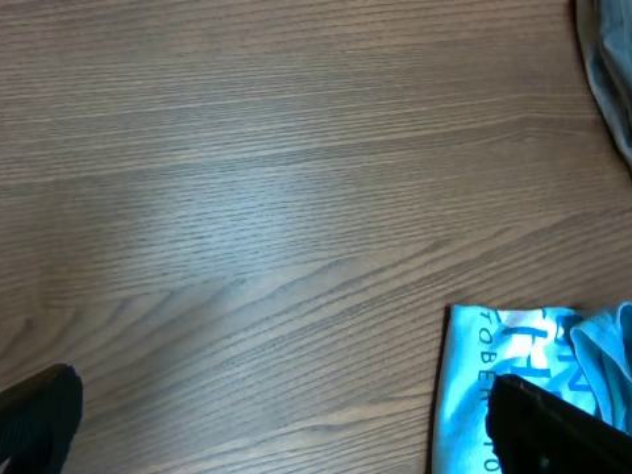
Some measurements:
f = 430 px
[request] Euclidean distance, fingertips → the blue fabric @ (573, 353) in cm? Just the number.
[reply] 38.9
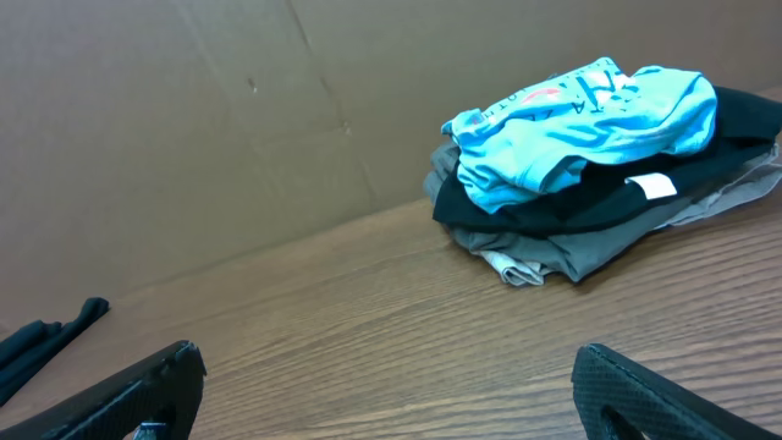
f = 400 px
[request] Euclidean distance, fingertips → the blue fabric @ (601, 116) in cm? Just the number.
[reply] 34.2
